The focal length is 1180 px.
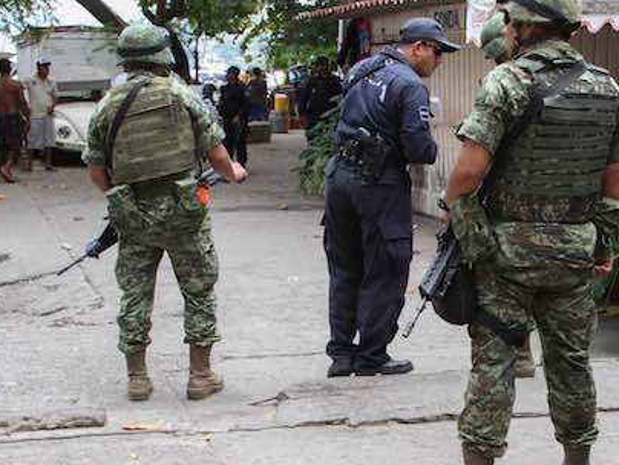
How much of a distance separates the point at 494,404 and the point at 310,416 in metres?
1.41

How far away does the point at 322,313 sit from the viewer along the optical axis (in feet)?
25.2

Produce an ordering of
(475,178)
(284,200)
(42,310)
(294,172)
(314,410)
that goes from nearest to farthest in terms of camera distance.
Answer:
(475,178), (314,410), (42,310), (284,200), (294,172)

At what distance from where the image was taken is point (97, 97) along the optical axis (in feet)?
69.1

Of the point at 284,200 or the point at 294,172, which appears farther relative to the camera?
the point at 294,172

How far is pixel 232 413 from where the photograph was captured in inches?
211

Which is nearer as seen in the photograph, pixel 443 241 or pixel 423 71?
pixel 443 241

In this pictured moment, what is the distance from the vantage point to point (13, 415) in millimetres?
5318

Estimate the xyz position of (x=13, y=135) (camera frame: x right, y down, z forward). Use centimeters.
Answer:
(-411, -134, 1671)

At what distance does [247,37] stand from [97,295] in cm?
2493

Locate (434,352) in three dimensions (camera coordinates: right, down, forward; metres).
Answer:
(0.70, 0.67, 6.59)

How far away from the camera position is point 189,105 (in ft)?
17.8

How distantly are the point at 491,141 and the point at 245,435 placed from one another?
6.23 feet

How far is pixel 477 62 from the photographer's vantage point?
1092 centimetres

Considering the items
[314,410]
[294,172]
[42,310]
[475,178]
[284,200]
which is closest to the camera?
[475,178]

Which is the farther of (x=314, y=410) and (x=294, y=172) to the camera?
(x=294, y=172)

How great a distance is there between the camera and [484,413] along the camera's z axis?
12.9 feet

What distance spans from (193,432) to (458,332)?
8.26ft

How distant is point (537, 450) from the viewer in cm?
476

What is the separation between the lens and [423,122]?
18.0 feet

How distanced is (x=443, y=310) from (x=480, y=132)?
0.65m

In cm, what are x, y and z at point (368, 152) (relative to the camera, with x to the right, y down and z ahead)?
(28, -38, 561)

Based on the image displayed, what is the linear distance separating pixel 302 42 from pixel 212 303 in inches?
925
